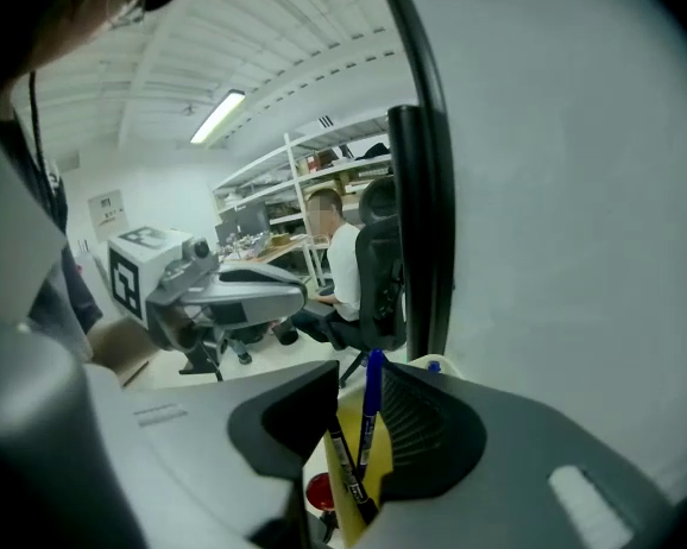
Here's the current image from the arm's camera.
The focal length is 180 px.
Prompt: Say the depth of pixel [372, 166]. In cm, please. No need to be exact. Tell me briefly.
Response: 166 centimeters.

Prompt: Is pixel [241, 131] out past 500 centimeters from the camera? Return a boolean.
Response: false

Prompt: camera to pixel [336, 223] distance pls
In cm, please. No need to be exact. Tell me briefly.
Response: About 90 centimeters.

Prompt: Which lies at a shorter distance from the camera: pixel [384, 210] or pixel [451, 263]? Tell me briefly.
Response: Closer: pixel [451, 263]

Prompt: What depth would a depth sensor at the camera report for pixel [474, 252] in cm? No need to be exact. Tell me briefly.
Response: Looks like 9 centimeters.

Prompt: For the log: distance between pixel [253, 185] and pixel [372, 166] in cm? No need to be exact. Tell me briefly.
Response: About 243 centimeters apart.

Prompt: distance between pixel [241, 131] and pixel [451, 263] in cm? No need to be exact. Tell me briefly.
Response: Straight line: 378 centimeters.

